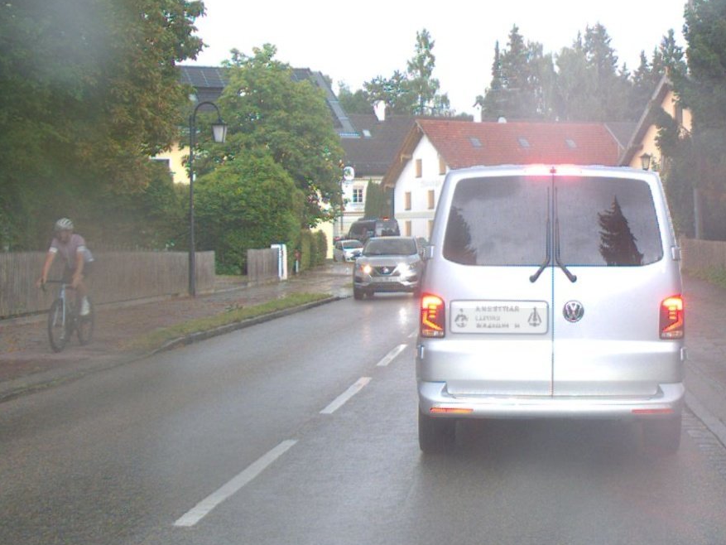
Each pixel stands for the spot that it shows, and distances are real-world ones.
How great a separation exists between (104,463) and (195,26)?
20672mm

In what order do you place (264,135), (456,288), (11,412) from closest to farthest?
(456,288) → (11,412) → (264,135)

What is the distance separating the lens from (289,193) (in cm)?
5006

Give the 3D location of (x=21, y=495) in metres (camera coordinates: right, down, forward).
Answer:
(-2.03, 1.28, 8.44)

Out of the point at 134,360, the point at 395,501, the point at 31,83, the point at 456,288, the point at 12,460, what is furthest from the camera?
the point at 31,83

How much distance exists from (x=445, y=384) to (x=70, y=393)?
6196 mm

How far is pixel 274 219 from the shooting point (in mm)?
49785

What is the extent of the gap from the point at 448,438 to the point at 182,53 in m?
22.0

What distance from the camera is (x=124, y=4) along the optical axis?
2396cm

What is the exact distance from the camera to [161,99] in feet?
81.7

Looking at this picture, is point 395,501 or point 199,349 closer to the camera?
point 395,501

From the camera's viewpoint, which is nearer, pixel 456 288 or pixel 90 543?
pixel 90 543

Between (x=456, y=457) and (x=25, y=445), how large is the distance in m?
3.46

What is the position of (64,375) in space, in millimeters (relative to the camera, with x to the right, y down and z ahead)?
(-3320, 1096, 15646)

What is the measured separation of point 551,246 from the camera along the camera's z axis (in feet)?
28.4

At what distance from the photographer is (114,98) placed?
24866 millimetres

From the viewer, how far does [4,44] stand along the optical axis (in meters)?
18.6

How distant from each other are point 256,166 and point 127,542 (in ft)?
141

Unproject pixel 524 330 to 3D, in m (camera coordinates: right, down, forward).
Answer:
(1.04, 0.36, 8.59)

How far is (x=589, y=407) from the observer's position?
8477 millimetres

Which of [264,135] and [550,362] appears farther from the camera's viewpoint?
[264,135]

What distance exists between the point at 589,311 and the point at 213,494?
2.57 metres

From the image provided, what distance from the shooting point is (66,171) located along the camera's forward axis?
25259mm
